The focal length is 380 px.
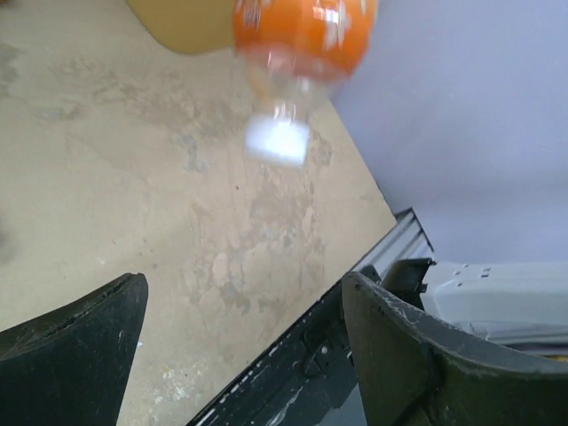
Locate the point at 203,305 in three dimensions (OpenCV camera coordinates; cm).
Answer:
(-9.4, 10.8, 44.1)

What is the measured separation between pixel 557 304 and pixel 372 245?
329 millimetres

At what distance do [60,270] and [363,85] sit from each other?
24.04 inches

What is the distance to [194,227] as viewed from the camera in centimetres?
46.5

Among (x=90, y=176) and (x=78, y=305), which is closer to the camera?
(x=78, y=305)

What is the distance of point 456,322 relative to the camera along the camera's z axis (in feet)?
1.434

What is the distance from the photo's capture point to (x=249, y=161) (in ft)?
1.826

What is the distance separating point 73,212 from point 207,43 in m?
0.300

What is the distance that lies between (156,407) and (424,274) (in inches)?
13.08

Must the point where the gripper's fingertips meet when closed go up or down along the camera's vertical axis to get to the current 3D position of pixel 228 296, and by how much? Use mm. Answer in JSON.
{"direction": "down", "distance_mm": 78}

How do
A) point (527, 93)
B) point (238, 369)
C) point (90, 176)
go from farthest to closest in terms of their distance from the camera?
point (527, 93), point (238, 369), point (90, 176)

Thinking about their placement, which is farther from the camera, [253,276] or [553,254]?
[553,254]

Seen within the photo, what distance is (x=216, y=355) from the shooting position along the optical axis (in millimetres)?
431

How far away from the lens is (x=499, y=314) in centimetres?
40.6

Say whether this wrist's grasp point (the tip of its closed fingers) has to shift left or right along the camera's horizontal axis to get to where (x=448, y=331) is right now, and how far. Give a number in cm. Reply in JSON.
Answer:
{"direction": "right", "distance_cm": 5.4}

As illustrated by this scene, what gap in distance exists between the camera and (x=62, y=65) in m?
0.420

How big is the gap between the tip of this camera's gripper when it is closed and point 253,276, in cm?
35.7

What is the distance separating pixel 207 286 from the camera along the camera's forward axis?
1.480 ft

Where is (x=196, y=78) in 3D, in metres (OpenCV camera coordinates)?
(-0.126, -0.192, 0.541)

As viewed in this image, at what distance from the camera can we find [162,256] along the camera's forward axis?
0.428m

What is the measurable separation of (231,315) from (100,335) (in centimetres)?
37.1

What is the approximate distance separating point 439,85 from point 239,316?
19.97 inches

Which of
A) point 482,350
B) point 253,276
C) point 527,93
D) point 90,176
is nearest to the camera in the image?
point 482,350

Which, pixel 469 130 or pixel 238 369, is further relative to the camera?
pixel 469 130

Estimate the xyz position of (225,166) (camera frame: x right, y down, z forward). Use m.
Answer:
(-0.081, -0.064, 0.527)

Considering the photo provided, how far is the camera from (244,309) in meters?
0.474

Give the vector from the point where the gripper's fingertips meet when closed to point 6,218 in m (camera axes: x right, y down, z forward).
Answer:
(-0.243, -0.020, 0.192)
